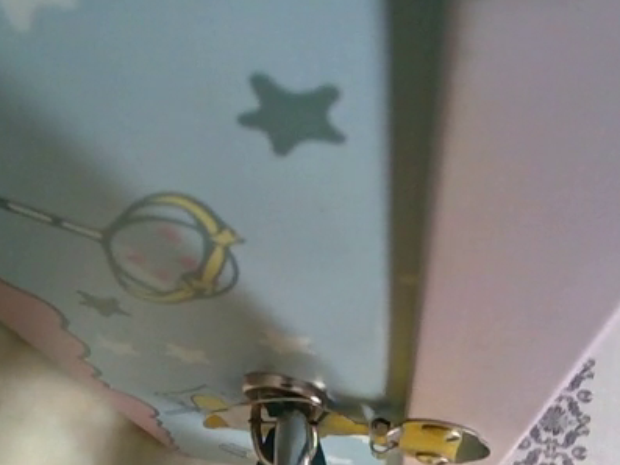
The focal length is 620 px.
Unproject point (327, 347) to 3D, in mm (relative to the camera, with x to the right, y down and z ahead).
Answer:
(2, 13, 71)

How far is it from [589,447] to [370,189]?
0.682 m

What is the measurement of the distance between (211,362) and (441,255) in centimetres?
4.4

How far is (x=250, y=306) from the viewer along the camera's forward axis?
6.5 cm

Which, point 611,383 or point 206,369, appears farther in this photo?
point 611,383

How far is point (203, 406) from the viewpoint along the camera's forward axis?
104 mm

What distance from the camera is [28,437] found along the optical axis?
4.02 inches

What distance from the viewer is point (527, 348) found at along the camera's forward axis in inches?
2.53

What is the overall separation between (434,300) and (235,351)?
0.031 m

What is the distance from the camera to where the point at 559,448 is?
2.057ft

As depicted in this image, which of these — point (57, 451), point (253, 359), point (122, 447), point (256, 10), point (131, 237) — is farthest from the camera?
point (122, 447)

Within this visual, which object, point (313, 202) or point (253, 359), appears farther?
point (253, 359)

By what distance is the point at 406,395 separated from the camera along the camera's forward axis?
81 millimetres

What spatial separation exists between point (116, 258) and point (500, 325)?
3.9 cm

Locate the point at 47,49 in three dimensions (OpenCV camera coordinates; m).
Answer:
(-0.016, -0.011, 0.038)

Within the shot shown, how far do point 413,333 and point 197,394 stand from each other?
0.048m

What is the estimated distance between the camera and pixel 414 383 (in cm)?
7.7

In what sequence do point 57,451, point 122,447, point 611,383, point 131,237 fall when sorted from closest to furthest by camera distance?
point 131,237 → point 57,451 → point 122,447 → point 611,383

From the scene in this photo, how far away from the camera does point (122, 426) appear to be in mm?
135

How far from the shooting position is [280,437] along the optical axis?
0.256ft

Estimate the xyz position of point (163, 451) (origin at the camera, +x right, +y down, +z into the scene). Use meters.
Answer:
(-0.039, 0.059, 0.158)

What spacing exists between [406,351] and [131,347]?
3.9cm
